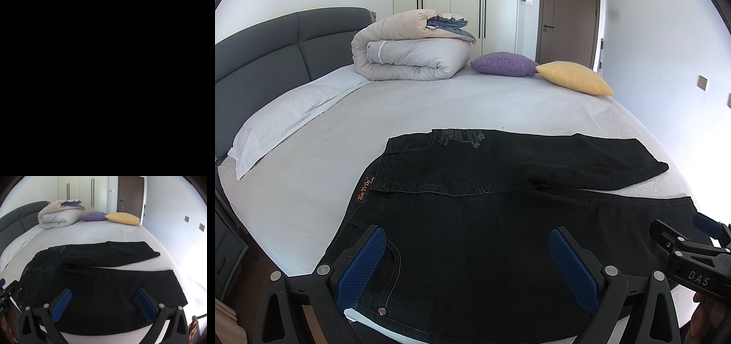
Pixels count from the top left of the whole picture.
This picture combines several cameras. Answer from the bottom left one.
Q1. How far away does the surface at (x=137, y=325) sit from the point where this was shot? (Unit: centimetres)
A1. 15.4

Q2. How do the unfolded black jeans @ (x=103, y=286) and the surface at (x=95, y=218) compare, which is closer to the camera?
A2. unfolded black jeans @ (x=103, y=286)

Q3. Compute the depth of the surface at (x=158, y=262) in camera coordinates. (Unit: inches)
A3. 12.7

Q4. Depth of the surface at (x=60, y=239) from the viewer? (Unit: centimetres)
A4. 54.9

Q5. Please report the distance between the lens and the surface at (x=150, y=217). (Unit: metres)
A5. 1.883

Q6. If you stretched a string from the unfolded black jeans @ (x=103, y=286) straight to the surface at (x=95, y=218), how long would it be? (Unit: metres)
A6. 0.972

